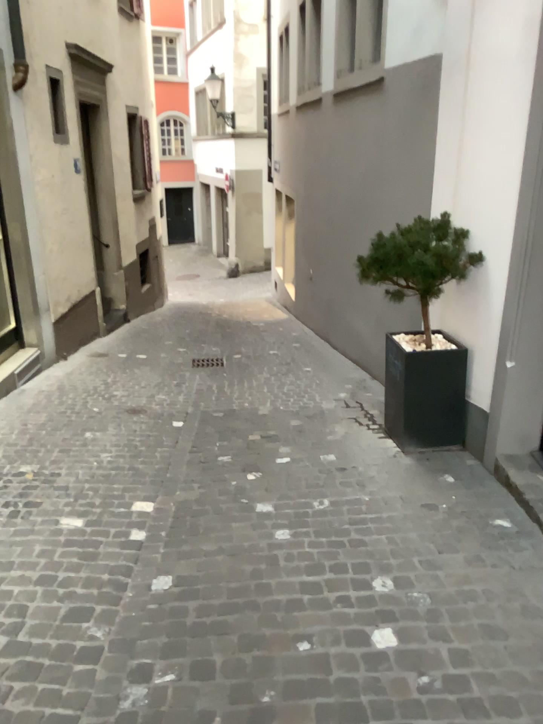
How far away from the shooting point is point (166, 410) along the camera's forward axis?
498cm

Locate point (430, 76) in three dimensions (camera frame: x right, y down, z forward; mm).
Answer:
(1143, -2061, 4348)

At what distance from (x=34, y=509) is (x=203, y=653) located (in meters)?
1.48

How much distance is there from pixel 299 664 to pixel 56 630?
0.94 metres

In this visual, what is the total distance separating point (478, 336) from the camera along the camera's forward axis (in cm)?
367

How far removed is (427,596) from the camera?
241 cm

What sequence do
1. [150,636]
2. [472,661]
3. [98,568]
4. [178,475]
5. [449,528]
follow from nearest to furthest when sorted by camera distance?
[472,661], [150,636], [98,568], [449,528], [178,475]

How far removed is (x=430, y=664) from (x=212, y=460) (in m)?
2.15

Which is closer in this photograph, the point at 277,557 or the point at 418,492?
the point at 277,557

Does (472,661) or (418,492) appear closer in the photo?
(472,661)

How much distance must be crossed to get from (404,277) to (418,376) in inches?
25.2

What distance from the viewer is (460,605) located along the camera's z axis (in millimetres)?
2352

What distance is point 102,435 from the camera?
4.36 m

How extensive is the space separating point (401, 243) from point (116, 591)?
2.61 metres

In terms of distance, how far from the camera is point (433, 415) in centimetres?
394

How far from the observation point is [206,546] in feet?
9.43

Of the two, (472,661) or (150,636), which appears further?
(150,636)

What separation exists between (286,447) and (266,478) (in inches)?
21.2

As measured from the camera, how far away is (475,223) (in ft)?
12.2

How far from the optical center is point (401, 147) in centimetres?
488

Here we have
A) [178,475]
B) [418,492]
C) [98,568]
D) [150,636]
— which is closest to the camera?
[150,636]

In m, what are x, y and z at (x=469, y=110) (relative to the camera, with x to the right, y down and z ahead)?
(1.23, -1.56, 3.74)

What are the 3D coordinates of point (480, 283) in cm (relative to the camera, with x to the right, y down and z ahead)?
(126, -46, 361)
